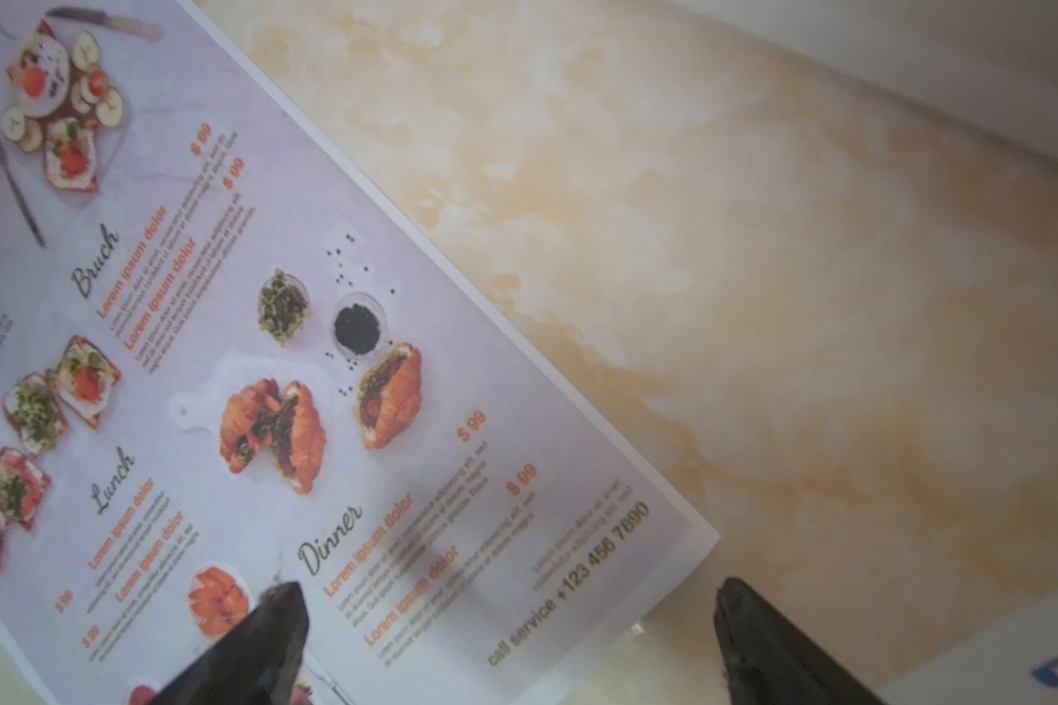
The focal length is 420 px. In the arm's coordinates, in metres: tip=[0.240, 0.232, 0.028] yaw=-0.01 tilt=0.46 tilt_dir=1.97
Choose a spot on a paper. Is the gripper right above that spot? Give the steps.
Paper: pixel (231, 322)
Where the gripper would land: (522, 563)
Offset right in the image ≈ -0.089 m
Offset up in the image ≈ 0.060 m
Image right, in the arm's axes = (cos(yaw), sin(yaw)) = (cos(-0.01), sin(-0.01)) = (1.000, -0.010)
Image up, in the arm's axes = (-sin(yaw), cos(yaw)) = (0.010, 1.000)
Move = offset right * image right + offset up * image up = -0.089 * (1.000, -0.010) + 0.060 * (0.010, 1.000) = (-0.088, 0.061) m
Target = tip + move = (0.240, 0.232) + (-0.088, 0.061) = (0.152, 0.293) m
Distance to move = sqrt((-0.088)^2 + 0.061^2) = 0.107 m
Lined up (within 0.02 m)? 0.107 >= 0.02, so no
